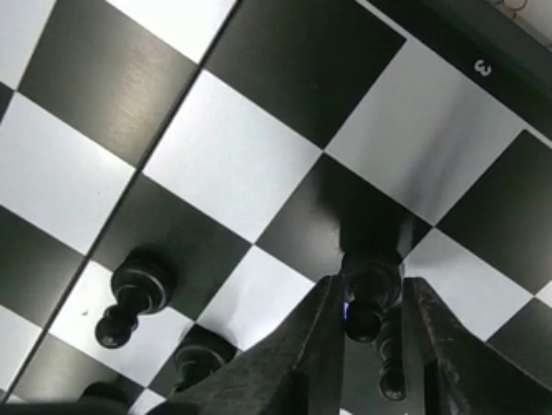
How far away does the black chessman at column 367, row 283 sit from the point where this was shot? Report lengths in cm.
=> Close to 14.9 centimeters.
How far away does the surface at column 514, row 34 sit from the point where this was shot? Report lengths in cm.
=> Close to 12.6 centimeters.
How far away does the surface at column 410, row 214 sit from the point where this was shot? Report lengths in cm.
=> Close to 15.0 centimeters.
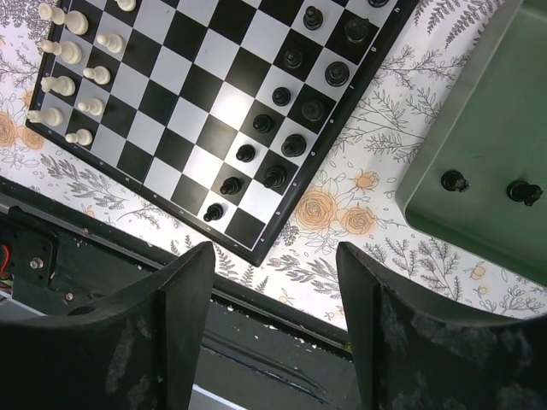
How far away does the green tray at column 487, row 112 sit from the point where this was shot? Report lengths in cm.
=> Close to 27.2 centimeters.
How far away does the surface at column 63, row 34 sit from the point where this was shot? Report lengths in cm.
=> Close to 30.9 centimeters.
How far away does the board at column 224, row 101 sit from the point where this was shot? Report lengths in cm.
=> Close to 29.6 centimeters.
